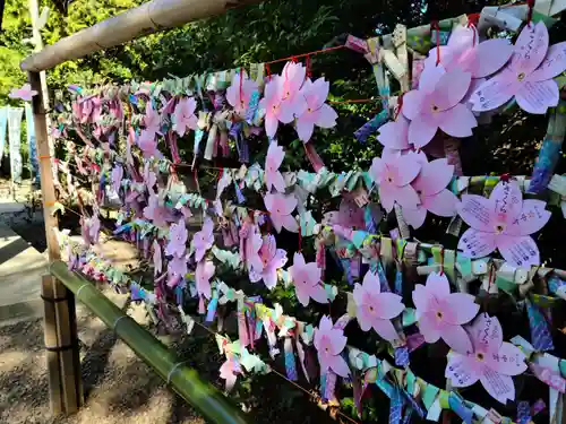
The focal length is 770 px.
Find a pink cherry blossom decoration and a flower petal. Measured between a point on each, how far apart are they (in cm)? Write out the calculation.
Pink cherry blossom decoration: pixel (503, 224), depth ≈ 81.1 cm
Flower petal: pixel (530, 49), depth ≈ 76.7 cm
Offset in the image plane ≈ 17.6 cm
Depth offset = 81.1 - 76.7 = 4.4 cm
Straight-line distance = sqrt(offset in the image plane^2 + depth offset^2) = sqrt(17.6^2 + 4.4^2) = 18.1 cm
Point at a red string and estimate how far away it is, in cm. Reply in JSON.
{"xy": [437, 40], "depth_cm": 84.2}
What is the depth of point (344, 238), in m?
0.987
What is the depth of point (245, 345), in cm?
121.9
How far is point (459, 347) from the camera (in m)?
0.860
